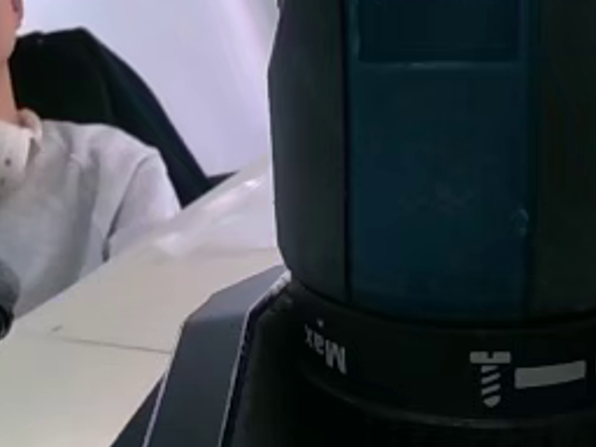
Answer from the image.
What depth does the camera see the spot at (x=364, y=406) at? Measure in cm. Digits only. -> 7.9
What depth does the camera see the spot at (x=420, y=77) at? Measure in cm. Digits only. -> 6.8
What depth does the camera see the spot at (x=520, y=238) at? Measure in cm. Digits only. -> 6.9
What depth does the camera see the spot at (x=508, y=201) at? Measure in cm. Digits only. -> 6.9
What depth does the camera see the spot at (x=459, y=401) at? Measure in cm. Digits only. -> 7.4
